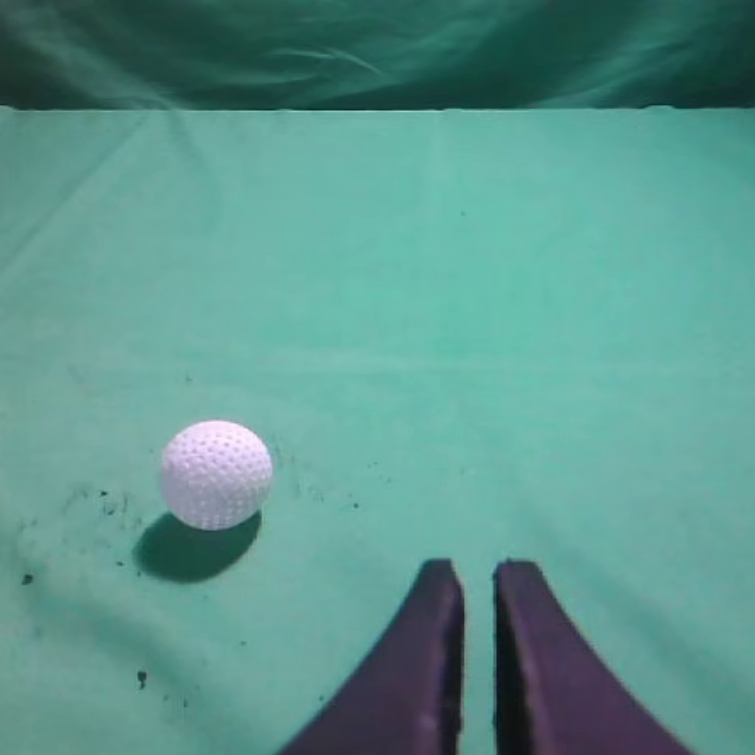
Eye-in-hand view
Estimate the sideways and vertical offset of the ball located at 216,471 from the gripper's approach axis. 8.7 cm left and 7.9 cm down
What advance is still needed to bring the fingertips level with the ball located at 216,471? around 15.7 cm
